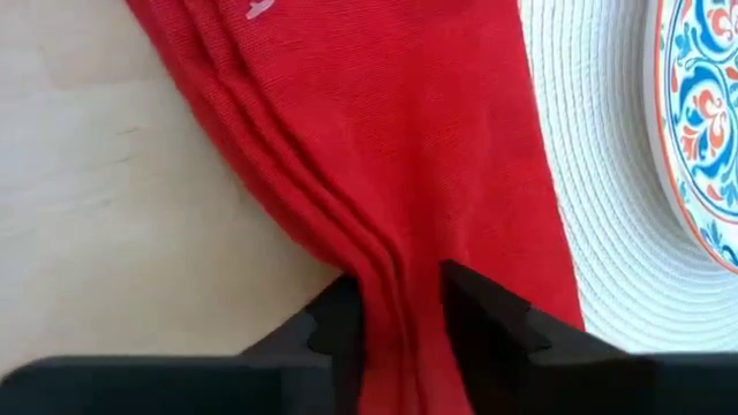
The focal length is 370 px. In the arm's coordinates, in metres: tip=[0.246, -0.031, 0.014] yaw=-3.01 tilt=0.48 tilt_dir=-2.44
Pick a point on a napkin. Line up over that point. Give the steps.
Napkin: at (403, 277)
Where the gripper would land: (406, 275)
Error right in the image ≈ -0.002 m
Error up in the image ≈ -0.001 m
Image right, in the arm's axes = (cos(yaw), sin(yaw)) = (cos(-3.01), sin(-3.01)) = (-0.991, -0.131)
Image up, in the arm's axes = (-sin(yaw), cos(yaw)) = (0.131, -0.991)
Move = error right * image right + error up * image up = -0.002 * (-0.991, -0.131) + (-0.001) * (0.131, -0.991) = (0.002, 0.001) m
New position = tip + move = (0.246, -0.031) + (0.002, 0.001) = (0.248, -0.030) m
Length of the move = sqrt(0.002^2 + 0.001^2) = 0.002 m
Already lined up (within 0.02 m)? 0.002 < 0.02, so yes
